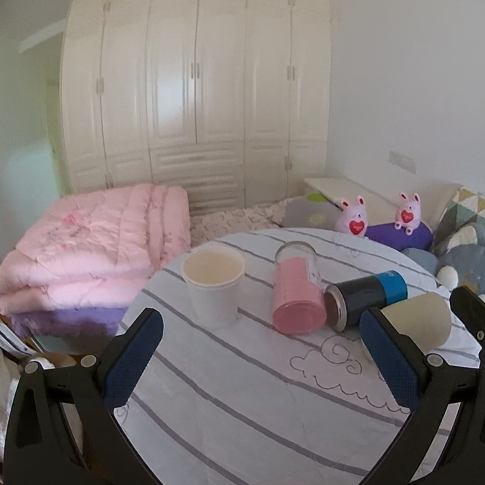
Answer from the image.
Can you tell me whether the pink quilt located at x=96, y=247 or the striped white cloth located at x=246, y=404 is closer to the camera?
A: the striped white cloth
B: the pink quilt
A
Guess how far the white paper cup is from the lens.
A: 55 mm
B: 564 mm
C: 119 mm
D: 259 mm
D
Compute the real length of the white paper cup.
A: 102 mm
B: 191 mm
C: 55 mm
A
